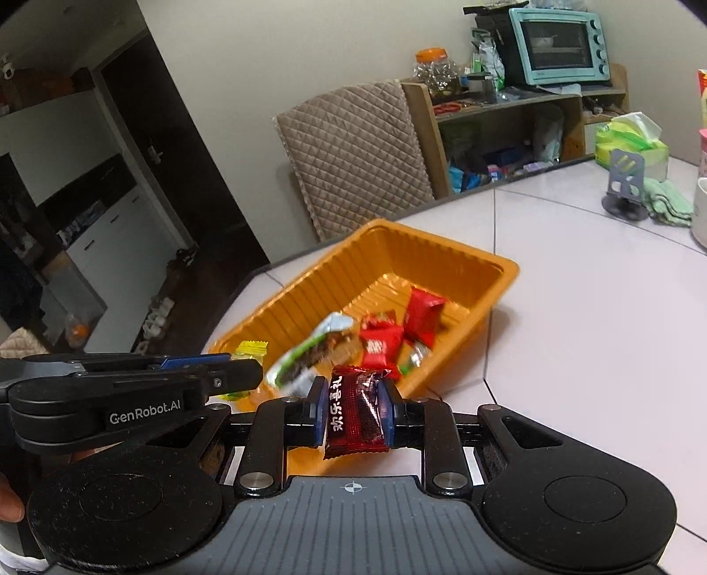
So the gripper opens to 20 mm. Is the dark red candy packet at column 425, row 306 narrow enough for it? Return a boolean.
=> false
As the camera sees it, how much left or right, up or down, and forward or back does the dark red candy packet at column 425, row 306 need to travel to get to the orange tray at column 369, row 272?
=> 50 mm to the left, 44 mm up and 112 mm forward
